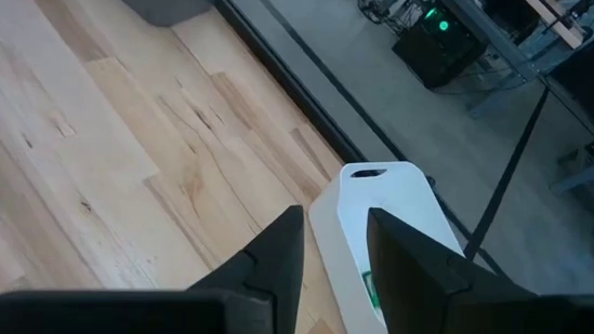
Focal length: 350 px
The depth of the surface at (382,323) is 0.32 meters.
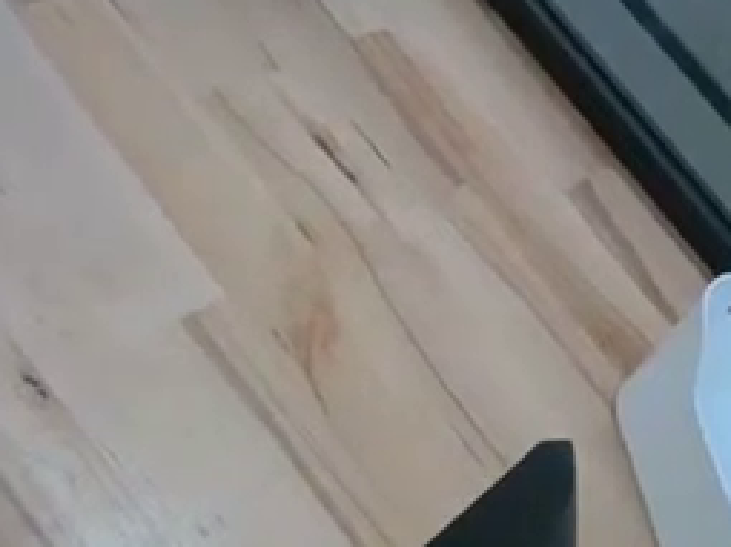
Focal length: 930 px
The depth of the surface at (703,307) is 0.34 meters.
